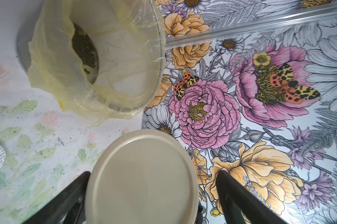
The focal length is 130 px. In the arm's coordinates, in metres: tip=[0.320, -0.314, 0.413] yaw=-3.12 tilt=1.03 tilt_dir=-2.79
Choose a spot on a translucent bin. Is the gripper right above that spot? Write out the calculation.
Translucent bin: pixel (151, 55)
Spot straight below the gripper: (15, 110)
Error right in the picture ≈ 0.245 m
Error up in the picture ≈ 0.132 m
Picture right, in the arm's axes = (cos(yaw), sin(yaw)) = (cos(-3.12), sin(-3.12)) = (-1.000, -0.022)
Picture up, in the arm's axes = (-sin(yaw), cos(yaw)) = (0.022, -1.000)
Move = error right × picture right + error up × picture up = 0.245 × (-1.000, -0.022) + 0.132 × (0.022, -1.000) = (-0.242, -0.137) m
Target = tip + move = (0.320, -0.314) + (-0.242, -0.137) = (0.078, -0.451) m
Length of the move = √((-0.242)² + (-0.137)²) = 0.278 m
Lined up (within 0.02 m)? 0.278 ≥ 0.02, so no
